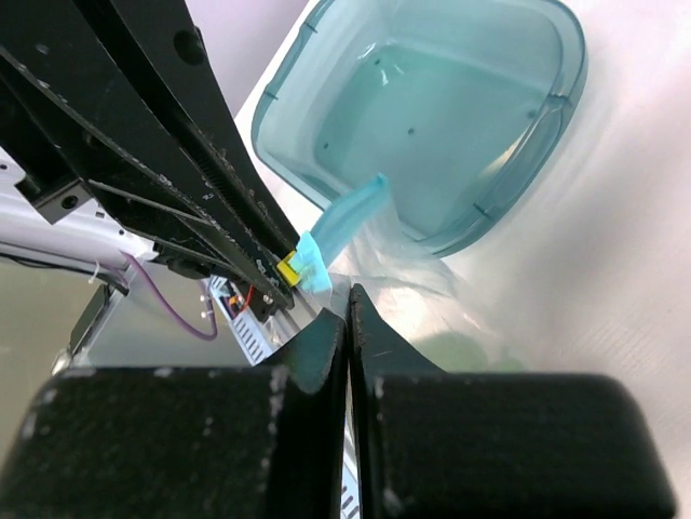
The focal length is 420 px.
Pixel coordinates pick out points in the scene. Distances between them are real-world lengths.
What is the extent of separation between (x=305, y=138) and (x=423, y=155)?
0.196 m

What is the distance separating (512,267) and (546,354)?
0.271ft

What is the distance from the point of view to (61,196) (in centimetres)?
14.9

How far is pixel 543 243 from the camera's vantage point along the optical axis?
0.379 metres

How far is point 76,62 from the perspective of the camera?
4.06 inches

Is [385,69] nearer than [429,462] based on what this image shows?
No

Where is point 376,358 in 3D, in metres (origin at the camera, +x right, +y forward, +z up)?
(0.006, 0.092, -0.021)

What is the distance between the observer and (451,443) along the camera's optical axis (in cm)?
3.1

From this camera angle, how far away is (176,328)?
68.5 cm

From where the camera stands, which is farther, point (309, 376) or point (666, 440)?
point (666, 440)

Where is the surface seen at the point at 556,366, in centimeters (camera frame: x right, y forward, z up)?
(16.9, 34.5, -8.5)

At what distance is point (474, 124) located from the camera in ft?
1.495

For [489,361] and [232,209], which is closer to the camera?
[232,209]

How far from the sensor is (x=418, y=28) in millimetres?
511

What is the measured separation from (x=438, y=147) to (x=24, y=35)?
1.397ft

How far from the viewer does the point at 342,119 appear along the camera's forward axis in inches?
23.00

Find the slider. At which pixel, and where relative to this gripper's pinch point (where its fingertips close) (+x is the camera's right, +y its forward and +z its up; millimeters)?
(288, 268), offset (-19, -12, 15)

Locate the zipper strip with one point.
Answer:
[348,214]

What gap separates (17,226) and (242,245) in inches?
16.10
